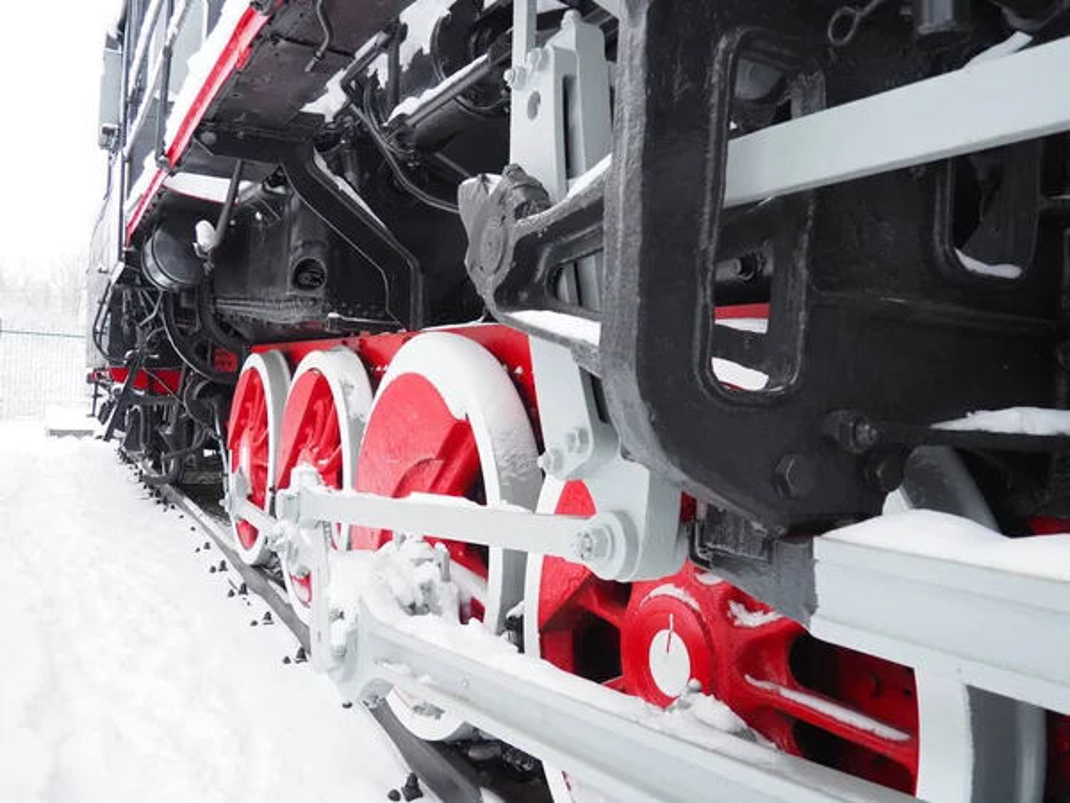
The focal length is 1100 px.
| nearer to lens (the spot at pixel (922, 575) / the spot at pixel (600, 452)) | the spot at pixel (922, 575) |
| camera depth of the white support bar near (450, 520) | 9.3 feet |
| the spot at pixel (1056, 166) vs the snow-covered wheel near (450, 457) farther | the snow-covered wheel near (450, 457) |
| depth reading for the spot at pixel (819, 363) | 6.7 feet |
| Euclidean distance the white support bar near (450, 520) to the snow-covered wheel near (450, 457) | 2.7 feet |
